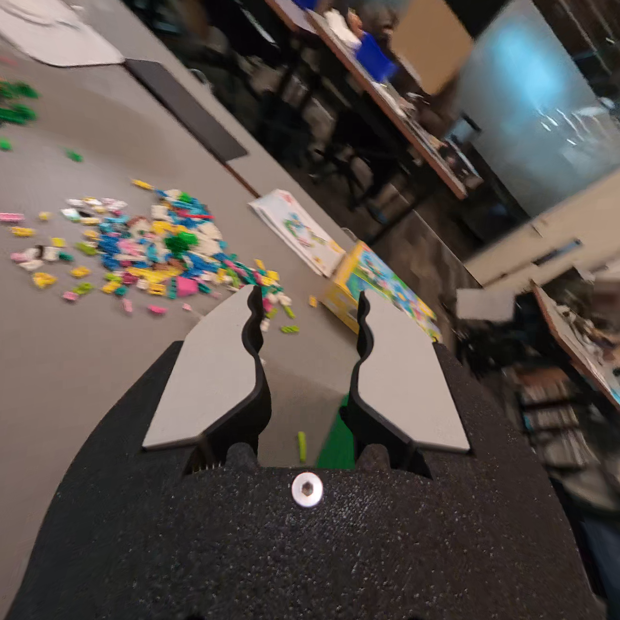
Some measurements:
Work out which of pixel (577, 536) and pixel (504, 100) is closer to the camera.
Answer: pixel (577, 536)
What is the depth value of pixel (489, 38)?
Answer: ~2.55 m
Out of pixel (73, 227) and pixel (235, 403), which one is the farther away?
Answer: pixel (73, 227)
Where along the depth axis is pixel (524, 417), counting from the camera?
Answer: ~2.57 m
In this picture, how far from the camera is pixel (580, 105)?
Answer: ~2.57 m
